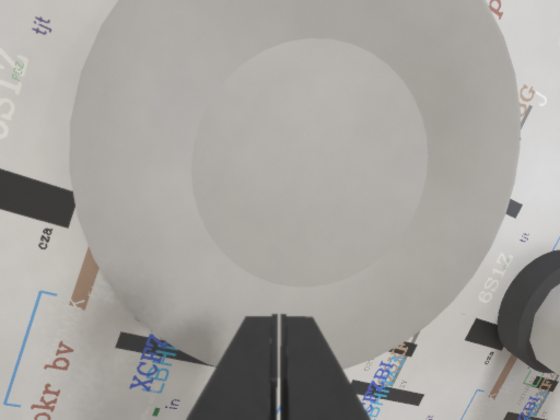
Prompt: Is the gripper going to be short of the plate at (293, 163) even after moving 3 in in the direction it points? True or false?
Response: True.

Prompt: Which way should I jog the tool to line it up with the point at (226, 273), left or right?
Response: Left.

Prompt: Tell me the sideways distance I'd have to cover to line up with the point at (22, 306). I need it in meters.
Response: Left: 0.127 m.

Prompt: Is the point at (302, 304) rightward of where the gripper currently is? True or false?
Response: True.

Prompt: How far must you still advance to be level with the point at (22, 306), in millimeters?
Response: 68 mm.

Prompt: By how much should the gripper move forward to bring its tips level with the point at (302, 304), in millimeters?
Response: 91 mm.

